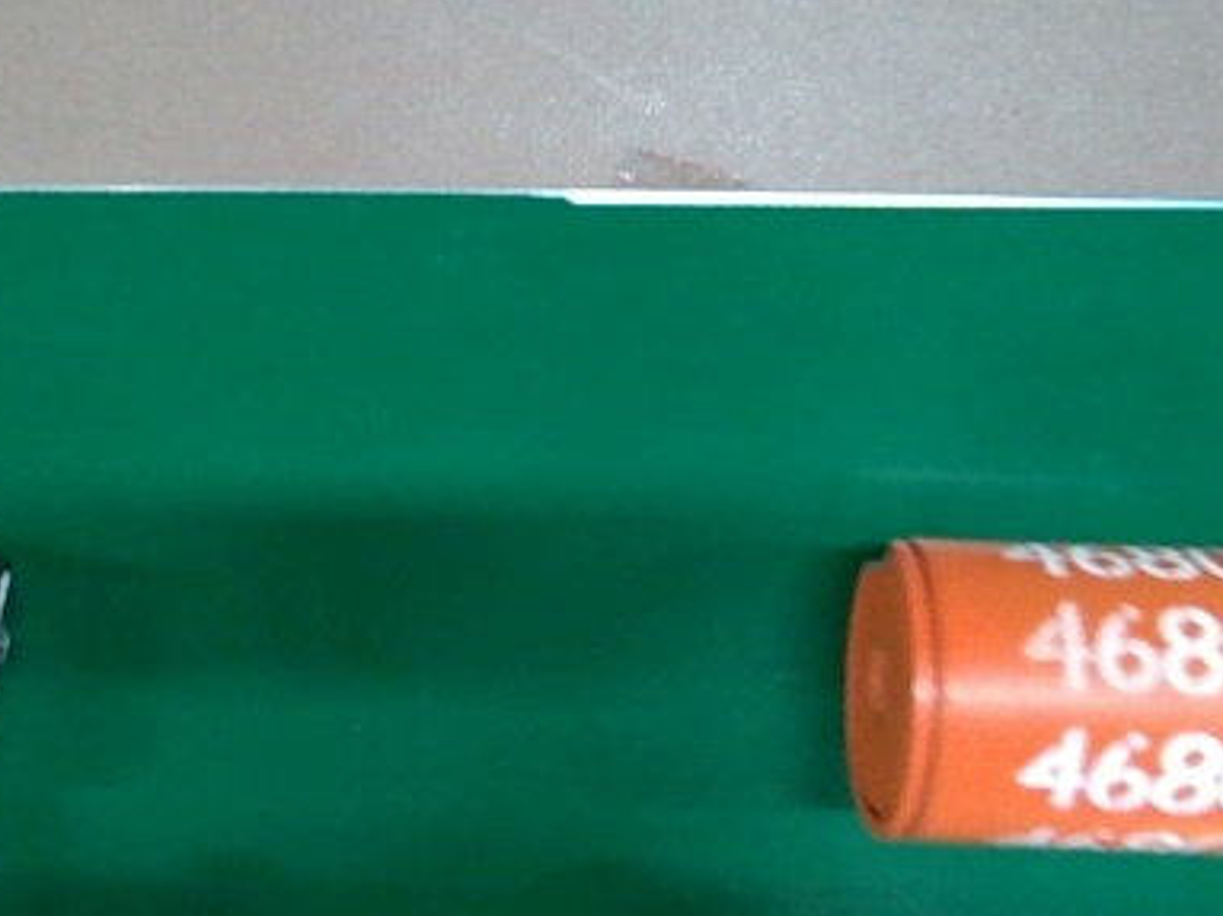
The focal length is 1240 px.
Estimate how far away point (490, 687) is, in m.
0.206
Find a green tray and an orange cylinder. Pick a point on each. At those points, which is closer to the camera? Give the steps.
Green tray: pixel (432, 528), depth ~ 20.2 cm
Orange cylinder: pixel (1048, 697), depth ~ 16.4 cm
Comparison: 16.4 < 20.2
Closer: orange cylinder
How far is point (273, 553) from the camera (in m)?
0.204
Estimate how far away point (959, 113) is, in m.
0.251
